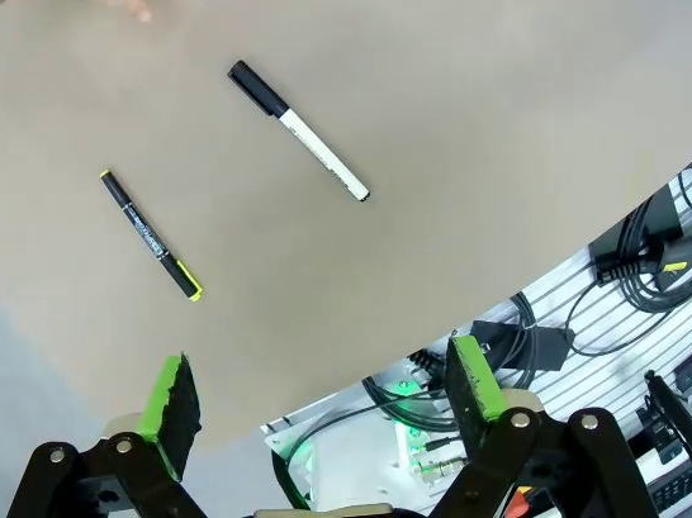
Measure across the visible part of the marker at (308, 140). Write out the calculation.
Actual size ≈ 13.8 cm
Edge pixels: (233, 65), (365, 198)
Size in the image = sqrt((365 - 233)^2 + (198 - 65)^2) = 187 px
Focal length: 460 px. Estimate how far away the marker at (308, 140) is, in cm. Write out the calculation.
Distance from the camera = focal length * actual size / size in the image = 460 * 13.8 / 187 = 33.9 cm
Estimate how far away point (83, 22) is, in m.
0.324
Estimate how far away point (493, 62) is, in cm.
29.8
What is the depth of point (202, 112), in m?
0.339
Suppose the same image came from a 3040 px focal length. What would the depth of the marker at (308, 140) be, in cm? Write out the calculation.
Distance from the camera = focal length * actual size / size in the image = 3040 * 13.8 / 187 = 224.3 cm
